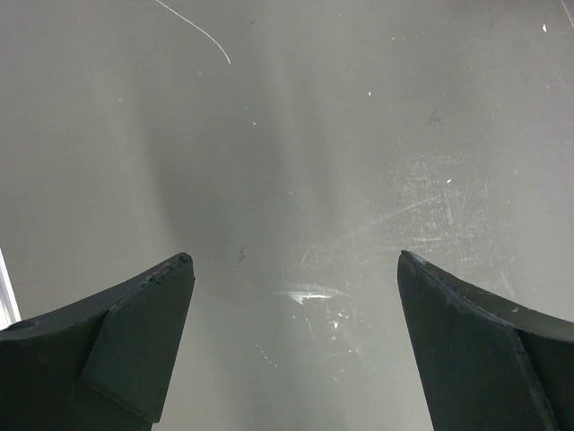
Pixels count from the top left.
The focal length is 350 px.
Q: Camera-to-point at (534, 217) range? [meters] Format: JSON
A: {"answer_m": 0.323}
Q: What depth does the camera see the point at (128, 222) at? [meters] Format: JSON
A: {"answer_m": 0.309}
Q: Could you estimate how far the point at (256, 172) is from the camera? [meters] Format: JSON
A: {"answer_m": 0.310}
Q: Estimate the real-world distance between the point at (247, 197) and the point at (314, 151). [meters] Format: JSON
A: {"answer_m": 0.072}
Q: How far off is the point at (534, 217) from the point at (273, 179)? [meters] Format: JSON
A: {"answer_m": 0.245}
